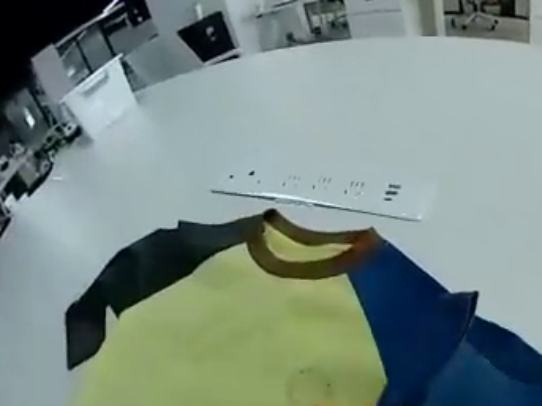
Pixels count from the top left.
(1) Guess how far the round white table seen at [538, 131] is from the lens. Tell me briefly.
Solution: 31.3cm from the camera.
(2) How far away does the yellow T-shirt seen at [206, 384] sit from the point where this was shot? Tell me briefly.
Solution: The camera is 25.0cm from the yellow T-shirt seen at [206, 384].
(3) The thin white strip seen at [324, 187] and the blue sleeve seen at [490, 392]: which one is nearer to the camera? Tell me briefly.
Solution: The blue sleeve.
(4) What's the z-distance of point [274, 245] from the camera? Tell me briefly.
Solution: Maybe 32.7cm.
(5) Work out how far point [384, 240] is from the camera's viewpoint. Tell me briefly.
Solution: About 27.9cm.
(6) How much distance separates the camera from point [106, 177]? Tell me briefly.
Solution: Maybe 74.3cm.
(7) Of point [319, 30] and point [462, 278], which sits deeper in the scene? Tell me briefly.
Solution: Probably point [319, 30].
